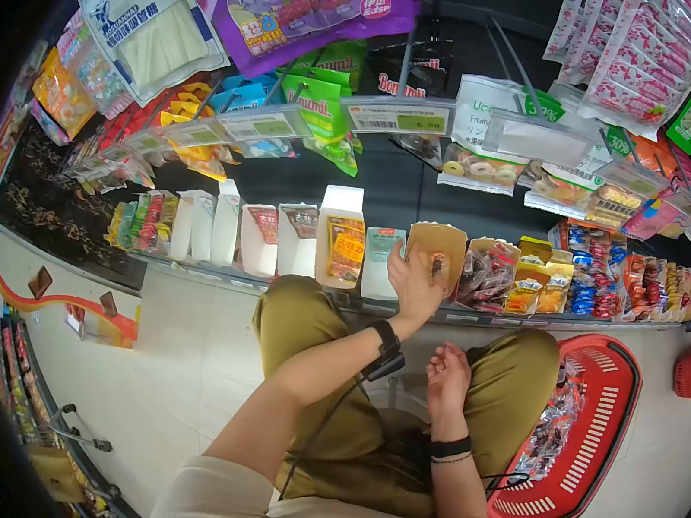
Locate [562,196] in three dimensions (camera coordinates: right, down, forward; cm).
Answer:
(32.1, -9.6, 29.2)

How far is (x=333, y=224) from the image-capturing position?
595 mm

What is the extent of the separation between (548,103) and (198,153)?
488 mm

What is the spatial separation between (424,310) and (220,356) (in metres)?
0.766

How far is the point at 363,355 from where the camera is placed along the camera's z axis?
337mm

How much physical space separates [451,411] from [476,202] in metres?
0.526

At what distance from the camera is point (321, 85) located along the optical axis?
0.266 meters

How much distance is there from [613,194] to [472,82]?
309 millimetres

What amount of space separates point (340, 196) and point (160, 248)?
60.3cm

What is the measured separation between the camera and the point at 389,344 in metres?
0.360

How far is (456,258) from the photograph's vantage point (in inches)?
23.38

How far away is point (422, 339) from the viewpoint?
0.695 meters

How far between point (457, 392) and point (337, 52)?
1.879ft

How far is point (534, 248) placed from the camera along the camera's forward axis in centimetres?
43.9

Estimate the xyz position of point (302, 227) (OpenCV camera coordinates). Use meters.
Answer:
(-0.105, -0.076, 0.643)

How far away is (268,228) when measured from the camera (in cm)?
67.5

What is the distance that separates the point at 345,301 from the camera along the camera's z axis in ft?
2.053

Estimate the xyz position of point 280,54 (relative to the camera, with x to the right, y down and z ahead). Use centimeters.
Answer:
(-6.9, -19.2, 19.3)
